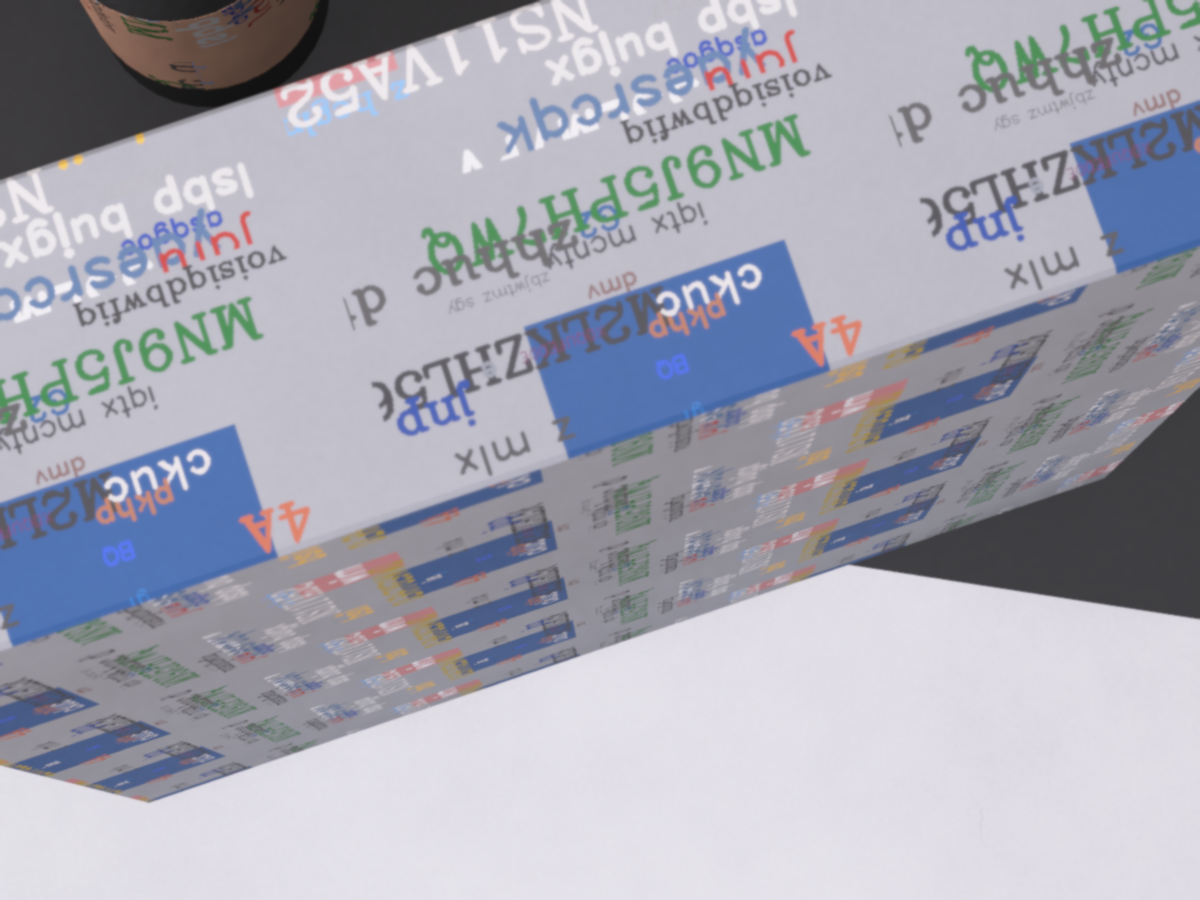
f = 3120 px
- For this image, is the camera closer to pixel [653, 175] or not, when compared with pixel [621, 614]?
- yep
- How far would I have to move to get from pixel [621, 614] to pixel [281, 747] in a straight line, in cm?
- 8.0 cm
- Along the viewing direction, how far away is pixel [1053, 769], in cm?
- 64.4 cm
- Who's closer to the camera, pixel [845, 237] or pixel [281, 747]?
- pixel [845, 237]
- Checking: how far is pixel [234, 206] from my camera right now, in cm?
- 38.6 cm
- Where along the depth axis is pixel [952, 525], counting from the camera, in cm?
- 64.1 cm
